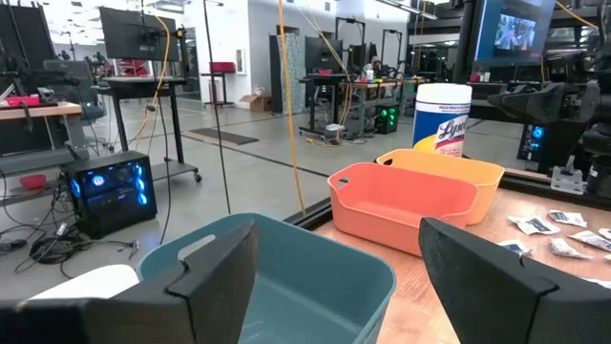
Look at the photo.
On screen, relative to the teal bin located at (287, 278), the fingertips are higher.
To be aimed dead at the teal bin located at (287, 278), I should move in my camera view down.
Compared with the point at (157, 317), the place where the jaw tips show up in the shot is higher.
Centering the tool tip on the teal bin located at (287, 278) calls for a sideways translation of 0.03 m left.
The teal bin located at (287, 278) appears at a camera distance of 0.35 m.
